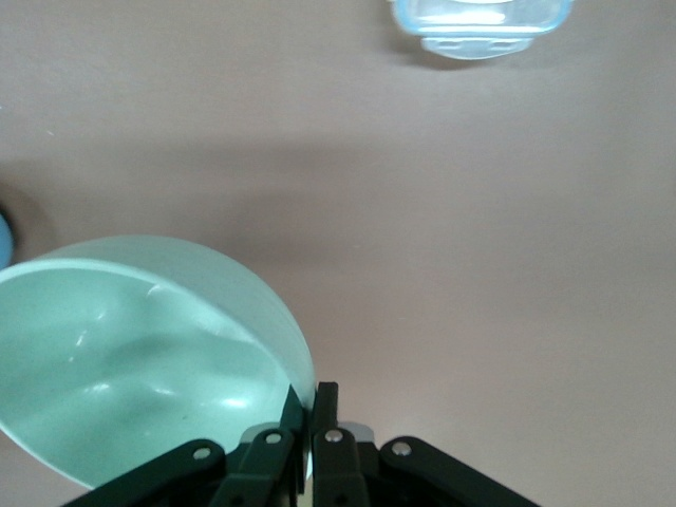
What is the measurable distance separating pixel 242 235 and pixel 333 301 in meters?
0.130

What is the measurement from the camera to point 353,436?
0.388ft

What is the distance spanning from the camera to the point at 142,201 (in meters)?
0.463

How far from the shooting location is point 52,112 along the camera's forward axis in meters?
0.437

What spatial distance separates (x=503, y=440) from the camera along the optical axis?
0.528 meters

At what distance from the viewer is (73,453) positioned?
16.4cm

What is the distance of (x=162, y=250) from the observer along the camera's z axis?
0.441 ft

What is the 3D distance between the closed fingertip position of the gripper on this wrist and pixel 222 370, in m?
0.061

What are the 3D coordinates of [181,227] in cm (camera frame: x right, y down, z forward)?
(-18.3, -3.2, 46.8)

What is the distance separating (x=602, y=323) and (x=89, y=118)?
0.615 metres

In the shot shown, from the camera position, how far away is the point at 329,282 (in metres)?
0.478

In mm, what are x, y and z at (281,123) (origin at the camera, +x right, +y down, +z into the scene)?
(-61, -136, 419)

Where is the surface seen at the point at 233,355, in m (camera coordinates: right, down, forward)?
(-0.052, 0.049, 0.199)

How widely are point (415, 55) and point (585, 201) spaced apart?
22.9 centimetres

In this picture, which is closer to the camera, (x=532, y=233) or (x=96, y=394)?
(x=96, y=394)

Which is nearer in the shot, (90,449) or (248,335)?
(248,335)

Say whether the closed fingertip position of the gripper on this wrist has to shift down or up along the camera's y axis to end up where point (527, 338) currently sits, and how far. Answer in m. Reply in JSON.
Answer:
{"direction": "down", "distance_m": 0.039}

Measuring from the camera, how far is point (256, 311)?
133mm

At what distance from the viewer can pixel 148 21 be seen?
1.300 feet

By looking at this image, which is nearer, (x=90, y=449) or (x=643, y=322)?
(x=90, y=449)

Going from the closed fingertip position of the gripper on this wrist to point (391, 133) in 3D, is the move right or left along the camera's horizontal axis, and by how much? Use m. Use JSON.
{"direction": "right", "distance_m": 0.062}

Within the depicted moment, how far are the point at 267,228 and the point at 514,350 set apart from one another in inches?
12.78

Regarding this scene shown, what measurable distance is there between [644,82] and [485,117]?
145mm

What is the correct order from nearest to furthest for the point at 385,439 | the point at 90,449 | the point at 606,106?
the point at 90,449 < the point at 606,106 < the point at 385,439

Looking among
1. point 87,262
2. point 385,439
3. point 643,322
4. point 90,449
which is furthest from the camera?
point 385,439

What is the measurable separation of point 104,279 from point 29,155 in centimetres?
40.4

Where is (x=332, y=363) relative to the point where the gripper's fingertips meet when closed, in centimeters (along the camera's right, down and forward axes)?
(0.0, 7.6, 34.6)
